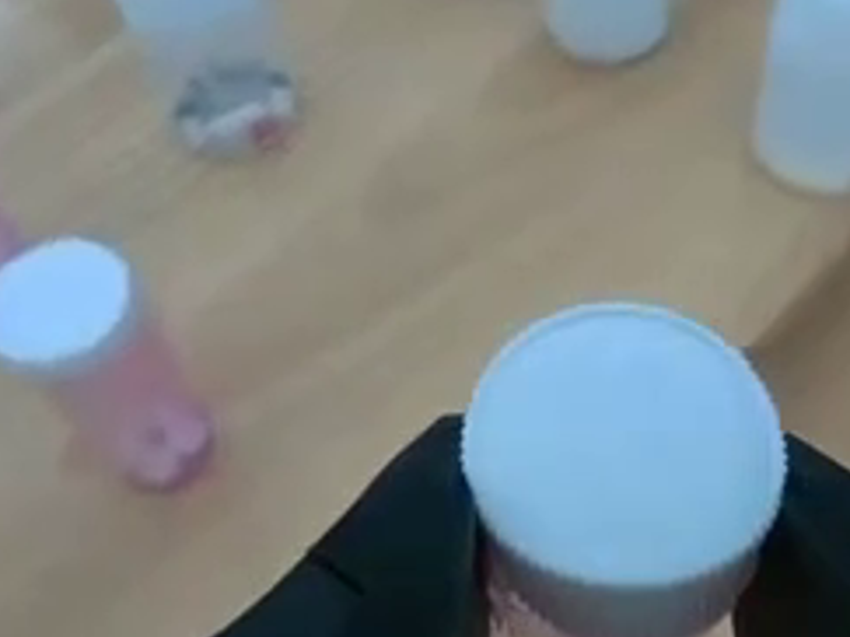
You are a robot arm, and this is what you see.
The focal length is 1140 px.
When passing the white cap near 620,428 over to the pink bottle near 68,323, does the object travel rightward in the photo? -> No
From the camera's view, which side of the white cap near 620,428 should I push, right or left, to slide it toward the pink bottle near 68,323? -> Right
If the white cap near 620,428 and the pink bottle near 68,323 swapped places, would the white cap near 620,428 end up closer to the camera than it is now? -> No
